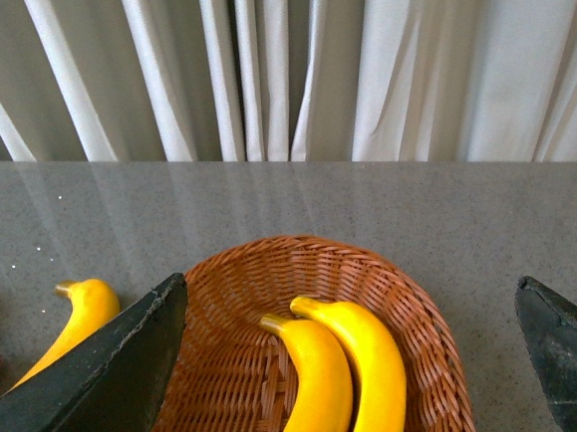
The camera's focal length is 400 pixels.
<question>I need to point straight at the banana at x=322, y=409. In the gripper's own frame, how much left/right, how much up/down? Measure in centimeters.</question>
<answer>Move the gripper 0.6cm to the left and 17.5cm down.</answer>
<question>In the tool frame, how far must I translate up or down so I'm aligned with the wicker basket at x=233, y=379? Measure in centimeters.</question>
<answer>Shift 22.0cm down.</answer>
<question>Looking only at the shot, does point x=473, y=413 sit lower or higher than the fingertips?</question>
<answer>In the shot, point x=473, y=413 appears lower than the fingertips.</answer>
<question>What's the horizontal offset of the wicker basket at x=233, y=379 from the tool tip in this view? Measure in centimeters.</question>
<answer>About 7.8cm to the left.</answer>
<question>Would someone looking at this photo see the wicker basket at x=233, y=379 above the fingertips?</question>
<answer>No.</answer>
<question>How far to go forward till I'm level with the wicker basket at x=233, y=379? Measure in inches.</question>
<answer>About 5.0in, forward only.</answer>
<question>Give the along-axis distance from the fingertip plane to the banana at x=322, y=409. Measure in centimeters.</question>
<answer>That'd be 7.5cm.</answer>
